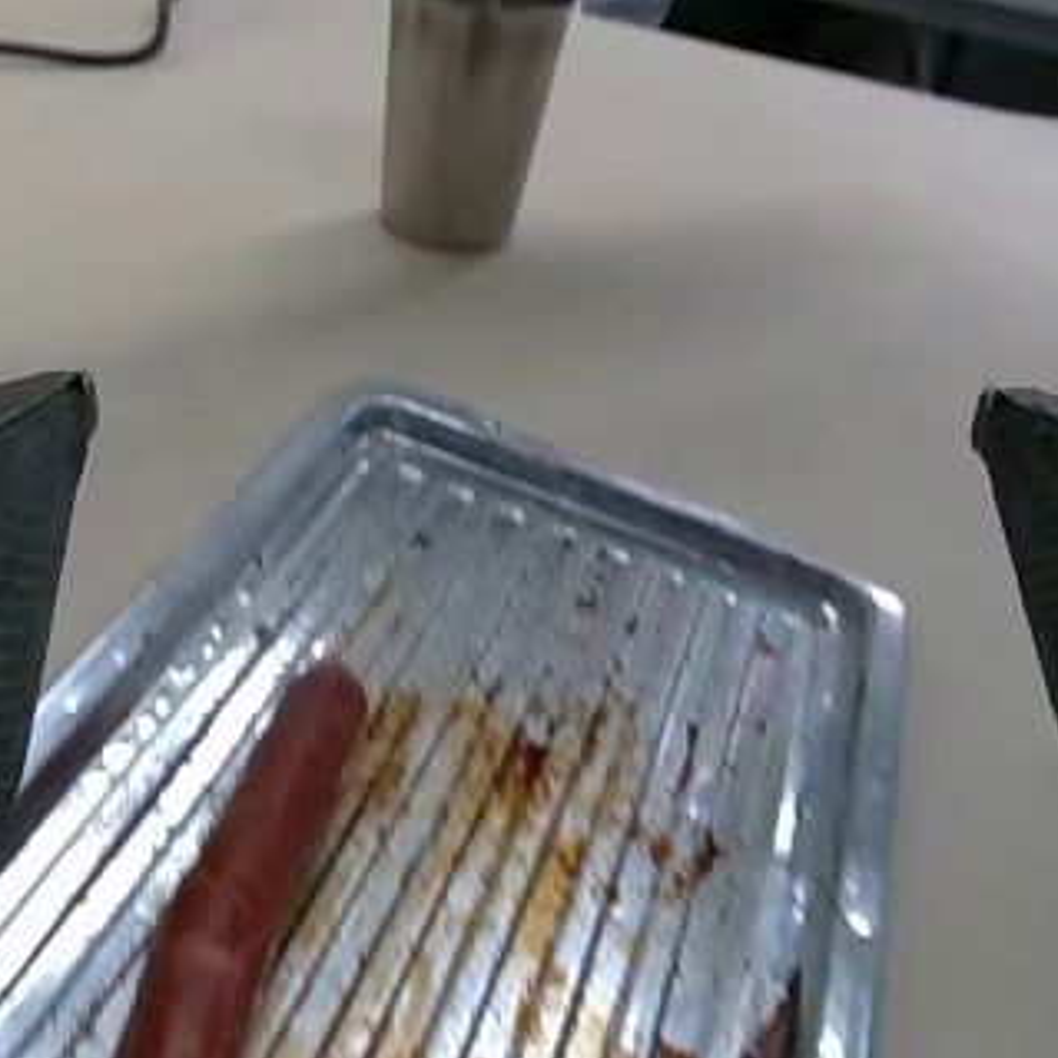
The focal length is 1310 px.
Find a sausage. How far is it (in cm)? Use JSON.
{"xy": [177, 1056], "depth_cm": 17.4}
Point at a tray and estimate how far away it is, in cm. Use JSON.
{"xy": [592, 913], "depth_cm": 21.7}
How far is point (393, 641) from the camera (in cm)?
26.6
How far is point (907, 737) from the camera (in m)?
0.270
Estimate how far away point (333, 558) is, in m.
0.286
